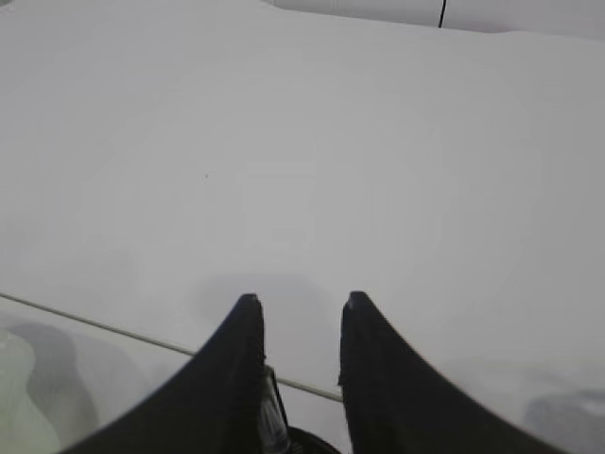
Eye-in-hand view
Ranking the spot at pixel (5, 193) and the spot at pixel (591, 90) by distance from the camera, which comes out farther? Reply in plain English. The spot at pixel (591, 90).
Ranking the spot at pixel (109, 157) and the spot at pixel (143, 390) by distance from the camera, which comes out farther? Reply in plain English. The spot at pixel (109, 157).
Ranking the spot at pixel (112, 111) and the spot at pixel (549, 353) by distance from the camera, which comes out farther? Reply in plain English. The spot at pixel (112, 111).
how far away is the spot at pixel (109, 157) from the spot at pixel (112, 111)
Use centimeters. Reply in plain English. roughly 8.8 cm
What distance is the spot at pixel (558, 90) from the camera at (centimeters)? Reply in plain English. About 53.9 cm from the camera.
